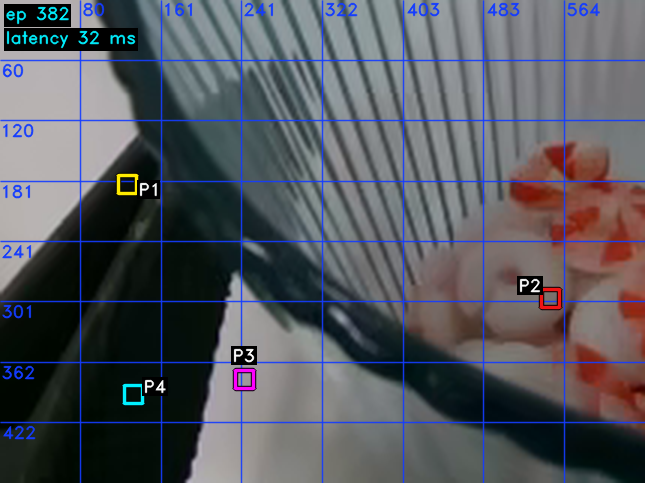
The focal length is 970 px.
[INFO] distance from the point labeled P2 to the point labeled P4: 2.4 inches.
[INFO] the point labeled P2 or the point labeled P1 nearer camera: The point labeled P1.
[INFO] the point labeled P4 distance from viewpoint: 3.6 inches.
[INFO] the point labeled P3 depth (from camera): 6.3 inches.
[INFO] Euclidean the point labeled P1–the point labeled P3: 2.6 inches.
